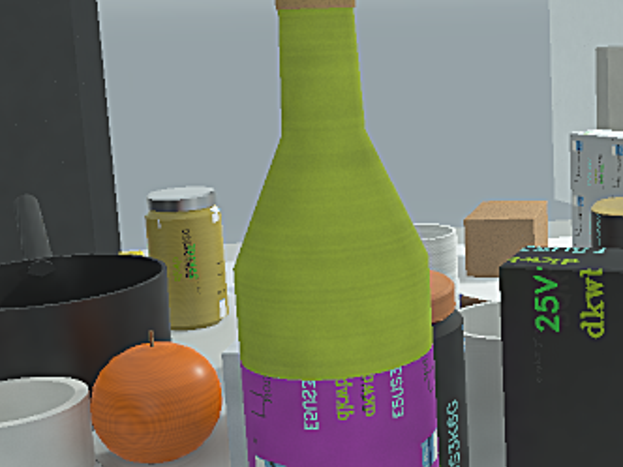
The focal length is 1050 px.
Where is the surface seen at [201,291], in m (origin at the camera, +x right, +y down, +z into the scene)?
(-0.098, 0.053, 1.007)

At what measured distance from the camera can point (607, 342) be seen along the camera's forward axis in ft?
1.35

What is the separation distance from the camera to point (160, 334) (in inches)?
32.48

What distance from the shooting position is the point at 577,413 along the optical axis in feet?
1.39

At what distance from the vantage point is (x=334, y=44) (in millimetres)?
392

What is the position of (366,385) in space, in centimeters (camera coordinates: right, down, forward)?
(2.1, 5.6, 39.3)

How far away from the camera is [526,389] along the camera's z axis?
0.43m

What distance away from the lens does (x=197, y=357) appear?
28.06 inches

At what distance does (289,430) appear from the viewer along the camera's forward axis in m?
0.40

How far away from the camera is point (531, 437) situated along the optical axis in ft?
1.43

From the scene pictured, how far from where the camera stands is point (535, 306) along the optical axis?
1.389ft
